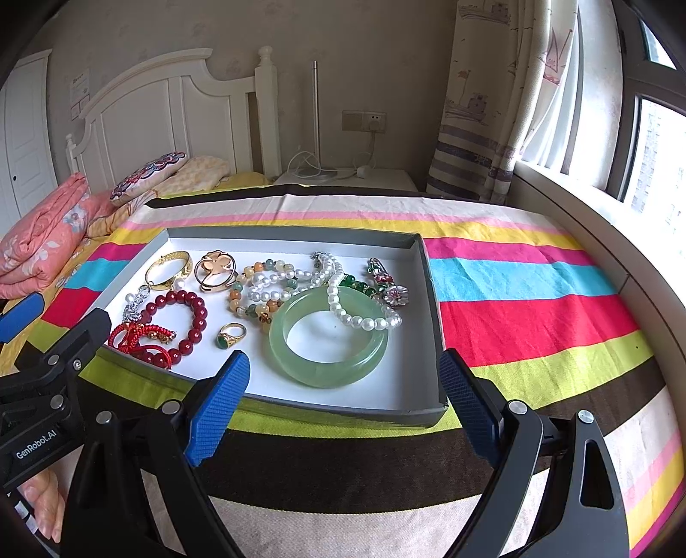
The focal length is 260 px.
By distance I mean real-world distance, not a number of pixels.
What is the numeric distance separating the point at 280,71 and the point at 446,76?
2.123ft

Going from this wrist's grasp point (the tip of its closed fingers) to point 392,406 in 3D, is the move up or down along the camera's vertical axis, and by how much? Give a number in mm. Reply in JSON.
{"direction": "down", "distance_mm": 35}

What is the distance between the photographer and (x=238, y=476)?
4.19 inches

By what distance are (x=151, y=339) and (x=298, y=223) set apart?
0.707 feet

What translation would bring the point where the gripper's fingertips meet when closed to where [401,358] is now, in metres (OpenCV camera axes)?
(0.036, 0.013, 0.038)

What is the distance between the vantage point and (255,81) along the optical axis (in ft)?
2.46

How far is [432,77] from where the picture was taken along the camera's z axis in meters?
0.75

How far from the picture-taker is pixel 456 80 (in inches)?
22.13

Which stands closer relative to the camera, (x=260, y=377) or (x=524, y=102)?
(x=260, y=377)

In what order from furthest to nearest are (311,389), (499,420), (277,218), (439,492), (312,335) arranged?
(277,218), (312,335), (311,389), (439,492), (499,420)

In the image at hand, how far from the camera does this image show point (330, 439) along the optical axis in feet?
0.42

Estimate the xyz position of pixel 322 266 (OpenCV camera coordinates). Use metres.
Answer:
(-0.021, -0.016, 0.244)

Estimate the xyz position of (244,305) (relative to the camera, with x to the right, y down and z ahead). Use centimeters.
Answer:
(-8.0, 1.7, 20.1)

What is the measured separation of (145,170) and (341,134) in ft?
2.57

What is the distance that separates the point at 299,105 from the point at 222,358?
102.9cm

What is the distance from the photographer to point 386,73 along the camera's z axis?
2.500 ft

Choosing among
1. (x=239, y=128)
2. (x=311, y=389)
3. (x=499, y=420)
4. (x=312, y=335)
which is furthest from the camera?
(x=239, y=128)

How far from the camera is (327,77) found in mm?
784

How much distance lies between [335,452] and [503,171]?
0.61 meters

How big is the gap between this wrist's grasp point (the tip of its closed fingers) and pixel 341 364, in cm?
1.7

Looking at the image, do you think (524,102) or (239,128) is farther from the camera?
(239,128)

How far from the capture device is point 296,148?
97.2 cm

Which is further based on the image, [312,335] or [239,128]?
[239,128]

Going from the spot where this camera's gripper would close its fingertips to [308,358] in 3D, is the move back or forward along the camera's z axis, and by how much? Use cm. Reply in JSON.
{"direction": "forward", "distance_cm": 4.0}

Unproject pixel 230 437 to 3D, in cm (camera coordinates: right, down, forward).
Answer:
(-6.6, 8.8, 12.4)

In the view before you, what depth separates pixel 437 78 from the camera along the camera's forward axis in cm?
75.2

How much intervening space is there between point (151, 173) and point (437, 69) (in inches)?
44.84
